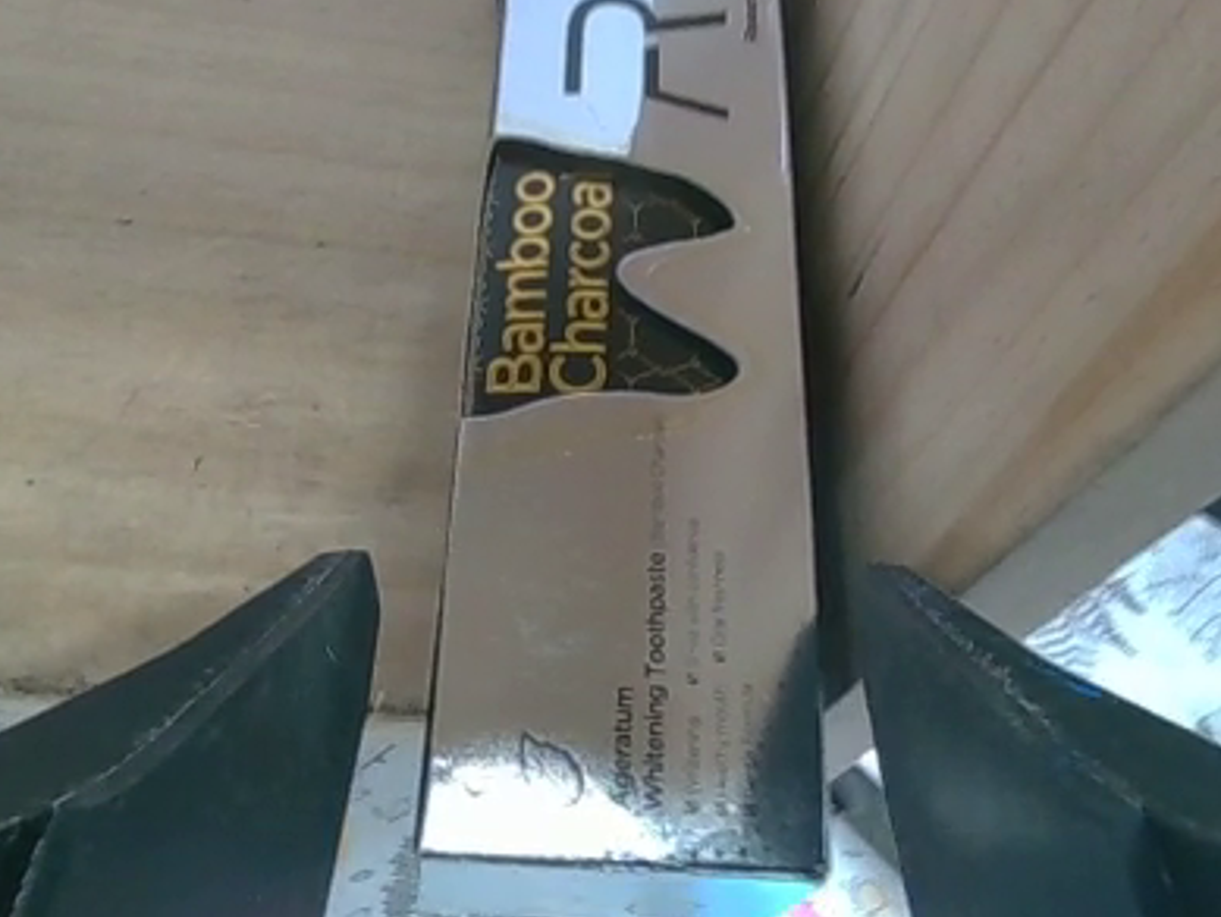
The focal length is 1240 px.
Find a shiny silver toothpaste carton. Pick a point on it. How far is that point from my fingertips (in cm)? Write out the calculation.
Where the fingertips would meet: pixel (613, 587), depth ≈ 14.9 cm
Shiny silver toothpaste carton: pixel (626, 764), depth ≈ 13.6 cm
Ahead = object depth − fingertip depth = 13.6 − 14.9 = -1.3 cm
Right of the fingertips ≈ 0.1 cm
Down from the fingertips ≈ 1.8 cm
Total distance = √(ahead² + right² + down²) = √((-1.3)² + 0.1² + 1.8²) = 2.2 cm
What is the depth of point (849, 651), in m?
0.163
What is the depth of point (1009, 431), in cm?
12.7
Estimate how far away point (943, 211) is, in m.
0.148
